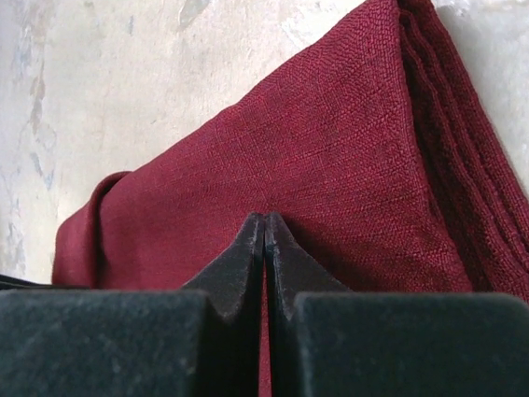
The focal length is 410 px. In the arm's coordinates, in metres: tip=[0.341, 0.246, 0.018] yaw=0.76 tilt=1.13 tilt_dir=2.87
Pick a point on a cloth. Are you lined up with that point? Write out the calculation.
Cloth: pixel (353, 147)
Spot straight below the gripper: (280, 219)
Error right in the image ≈ 0.040 m
Error up in the image ≈ 0.025 m
Image right, in the arm's axes = (cos(yaw), sin(yaw)) = (cos(0.76), sin(0.76)) = (0.725, 0.689)
Image up, in the arm's axes = (-sin(yaw), cos(yaw)) = (-0.689, 0.725)
Move = error right · image right + error up · image up = 0.040 · (0.725, 0.689) + 0.025 · (-0.689, 0.725) = (0.012, 0.046) m
Goal = tip + move = (0.341, 0.246) + (0.012, 0.046) = (0.353, 0.292) m
Length of the move = √(0.012² + 0.046²) = 0.048 m
Lined up (within 0.02 m)? 0.048 ≥ 0.02, so no
